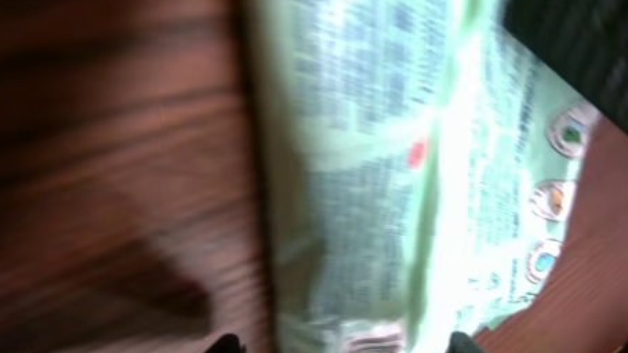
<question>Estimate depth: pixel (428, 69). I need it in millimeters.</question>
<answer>83 mm</answer>
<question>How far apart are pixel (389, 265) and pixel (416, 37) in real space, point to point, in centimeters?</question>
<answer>4.9 cm</answer>
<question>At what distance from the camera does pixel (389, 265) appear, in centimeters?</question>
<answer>9.9 cm</answer>
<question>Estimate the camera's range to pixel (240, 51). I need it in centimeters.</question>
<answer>7.5 cm</answer>
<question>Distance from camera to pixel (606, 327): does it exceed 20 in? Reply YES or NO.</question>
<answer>NO</answer>
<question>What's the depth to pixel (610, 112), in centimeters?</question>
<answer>7.6 cm</answer>
